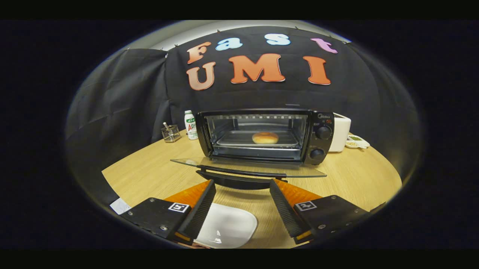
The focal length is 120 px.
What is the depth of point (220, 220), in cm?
17.1
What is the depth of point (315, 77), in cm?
60.8
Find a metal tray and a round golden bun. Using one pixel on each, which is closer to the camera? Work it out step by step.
Metal tray: pixel (232, 140), depth ≈ 40.2 cm
Round golden bun: pixel (265, 138), depth ≈ 35.2 cm
Compare the depths: 35.2 < 40.2
Closer to the camera: round golden bun
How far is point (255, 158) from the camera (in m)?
0.358
